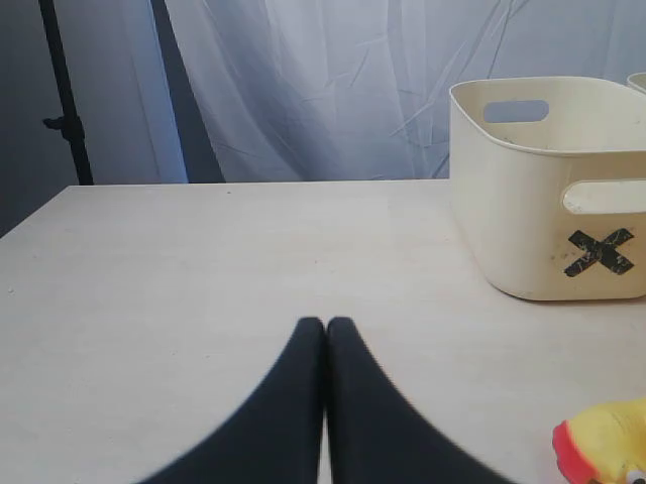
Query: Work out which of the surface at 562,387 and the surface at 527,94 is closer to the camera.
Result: The surface at 562,387.
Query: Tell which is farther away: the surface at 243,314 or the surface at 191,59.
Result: The surface at 191,59.
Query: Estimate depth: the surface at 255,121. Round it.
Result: Approx. 91 cm.
